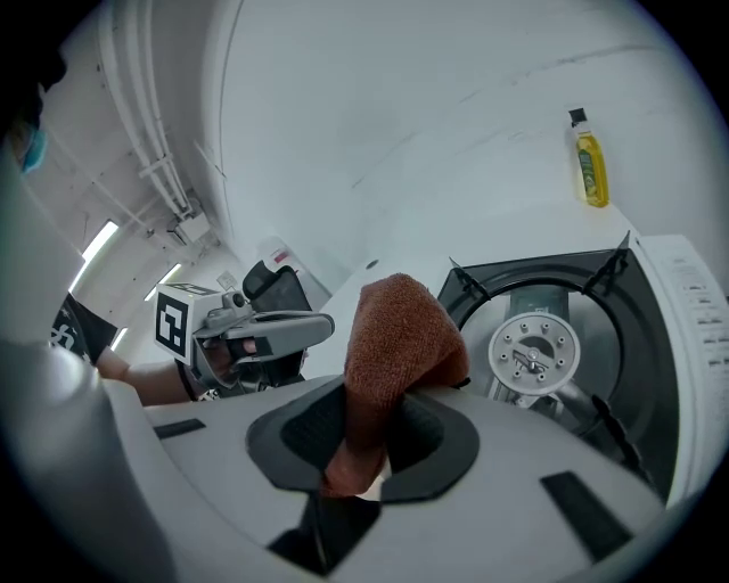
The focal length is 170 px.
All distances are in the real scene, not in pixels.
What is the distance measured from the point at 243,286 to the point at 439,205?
1.280 metres

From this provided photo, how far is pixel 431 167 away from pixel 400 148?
0.112 metres

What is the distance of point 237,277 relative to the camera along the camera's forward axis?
12.903ft

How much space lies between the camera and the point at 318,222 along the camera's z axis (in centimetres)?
94.9

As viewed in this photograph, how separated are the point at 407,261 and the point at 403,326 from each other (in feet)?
1.639

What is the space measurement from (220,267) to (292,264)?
387.9cm

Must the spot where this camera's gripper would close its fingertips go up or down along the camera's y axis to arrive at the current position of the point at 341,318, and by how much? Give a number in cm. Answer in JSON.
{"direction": "down", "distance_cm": 3.7}

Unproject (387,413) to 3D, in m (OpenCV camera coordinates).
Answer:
(0.012, 0.066, 0.080)

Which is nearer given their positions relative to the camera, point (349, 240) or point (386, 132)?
point (386, 132)

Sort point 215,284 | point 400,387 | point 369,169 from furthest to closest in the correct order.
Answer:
point 215,284 > point 369,169 > point 400,387

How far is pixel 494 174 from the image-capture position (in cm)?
33.6

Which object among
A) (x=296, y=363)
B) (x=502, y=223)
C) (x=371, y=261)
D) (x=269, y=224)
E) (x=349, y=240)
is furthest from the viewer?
(x=269, y=224)

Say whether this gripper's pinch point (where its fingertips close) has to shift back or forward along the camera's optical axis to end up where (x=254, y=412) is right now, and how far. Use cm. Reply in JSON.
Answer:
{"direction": "back", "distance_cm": 5.6}

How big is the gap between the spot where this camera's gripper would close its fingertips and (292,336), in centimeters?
8.0

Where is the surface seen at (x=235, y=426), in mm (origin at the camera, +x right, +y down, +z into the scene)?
(-43, 45, 40)

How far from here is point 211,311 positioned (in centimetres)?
14.6

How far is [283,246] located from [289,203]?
60.4 cm

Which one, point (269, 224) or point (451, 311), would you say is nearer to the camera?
point (451, 311)

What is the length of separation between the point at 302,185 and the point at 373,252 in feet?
1.700

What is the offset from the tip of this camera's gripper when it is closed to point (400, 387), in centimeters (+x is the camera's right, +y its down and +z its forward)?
(2.4, -0.5, -2.9)

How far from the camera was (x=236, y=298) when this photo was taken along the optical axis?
7.11 inches

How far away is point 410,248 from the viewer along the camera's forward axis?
0.621 meters

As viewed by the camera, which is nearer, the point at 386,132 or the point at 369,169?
the point at 386,132

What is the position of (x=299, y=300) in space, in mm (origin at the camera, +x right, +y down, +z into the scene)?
(-435, 64, 1074)

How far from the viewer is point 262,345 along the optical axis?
143 mm

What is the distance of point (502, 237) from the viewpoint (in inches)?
13.15

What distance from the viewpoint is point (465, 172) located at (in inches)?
14.98
